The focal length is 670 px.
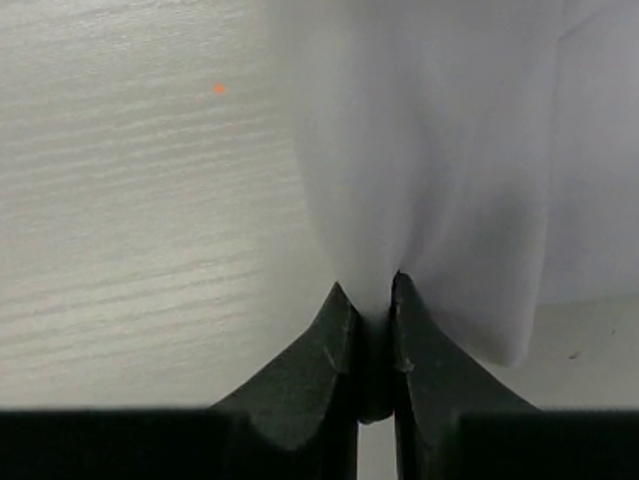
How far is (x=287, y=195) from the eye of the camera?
171 mm

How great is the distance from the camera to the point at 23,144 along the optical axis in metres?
0.169

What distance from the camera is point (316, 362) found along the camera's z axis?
0.325ft

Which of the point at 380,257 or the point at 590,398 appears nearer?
the point at 380,257

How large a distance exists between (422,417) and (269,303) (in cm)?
10.3

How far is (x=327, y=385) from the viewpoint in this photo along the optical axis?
0.300 ft

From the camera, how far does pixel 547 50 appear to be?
16.3cm

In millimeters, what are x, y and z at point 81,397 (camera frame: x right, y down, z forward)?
(-61, 41, 182)

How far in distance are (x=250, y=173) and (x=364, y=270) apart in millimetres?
40

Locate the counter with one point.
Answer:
(62, 46)

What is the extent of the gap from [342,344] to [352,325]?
0.043 ft

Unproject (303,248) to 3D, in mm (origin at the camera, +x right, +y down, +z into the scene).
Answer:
(-4, 2, 174)

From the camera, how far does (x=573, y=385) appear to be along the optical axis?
0.180m

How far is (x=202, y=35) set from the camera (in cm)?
16.3

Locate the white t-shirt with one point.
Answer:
(412, 46)

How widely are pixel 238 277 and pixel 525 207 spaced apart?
0.252 feet

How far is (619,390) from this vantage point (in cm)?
18.0

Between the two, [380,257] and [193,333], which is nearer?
[380,257]
